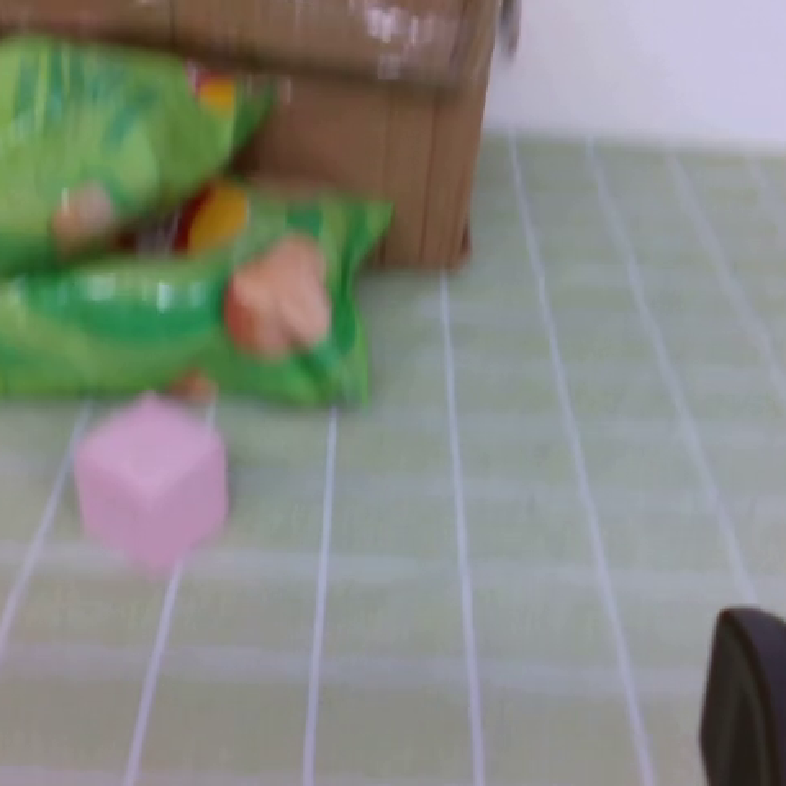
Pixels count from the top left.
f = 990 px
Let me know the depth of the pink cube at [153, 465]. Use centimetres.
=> Around 31.5 centimetres.
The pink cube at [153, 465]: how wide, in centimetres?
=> Around 5.6 centimetres.
